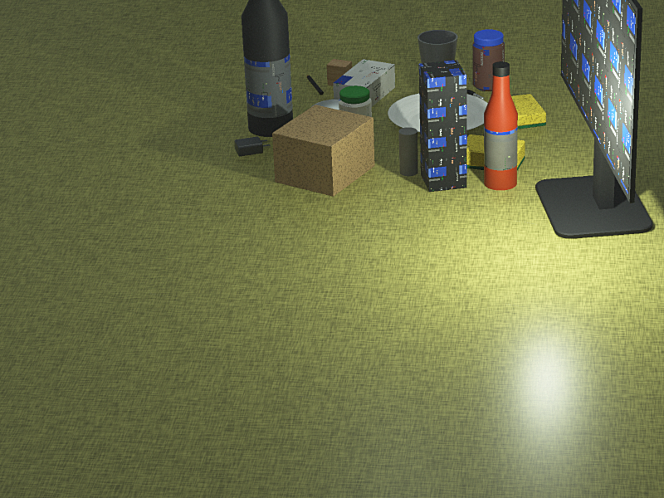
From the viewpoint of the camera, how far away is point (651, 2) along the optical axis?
417.5cm

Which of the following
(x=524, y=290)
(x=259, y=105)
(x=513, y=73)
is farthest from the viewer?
(x=513, y=73)

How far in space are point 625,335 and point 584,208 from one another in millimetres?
419

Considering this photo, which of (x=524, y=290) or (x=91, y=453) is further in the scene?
(x=524, y=290)

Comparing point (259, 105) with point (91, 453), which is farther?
point (259, 105)

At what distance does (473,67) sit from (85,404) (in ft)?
4.31

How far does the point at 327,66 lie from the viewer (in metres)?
3.81

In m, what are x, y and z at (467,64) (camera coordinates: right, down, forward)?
(0.282, -0.384, 3.897)

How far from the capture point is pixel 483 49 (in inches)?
146.54

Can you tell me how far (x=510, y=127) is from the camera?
3317 mm

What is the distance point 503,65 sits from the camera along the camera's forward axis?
129.27 inches

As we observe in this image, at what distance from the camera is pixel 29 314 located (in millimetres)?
3035

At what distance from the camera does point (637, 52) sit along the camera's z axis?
287.4 cm

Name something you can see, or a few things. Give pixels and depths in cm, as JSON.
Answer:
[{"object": "cylinder", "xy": [408, 151], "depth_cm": 341.3}, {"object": "sponge", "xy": [529, 111], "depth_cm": 360.5}]

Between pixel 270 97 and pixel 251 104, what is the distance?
0.05 meters

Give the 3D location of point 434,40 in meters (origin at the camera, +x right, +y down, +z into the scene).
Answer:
(0.208, -0.424, 3.806)

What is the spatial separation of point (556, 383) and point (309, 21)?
1.57 metres

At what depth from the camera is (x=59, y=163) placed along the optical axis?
11.627 ft
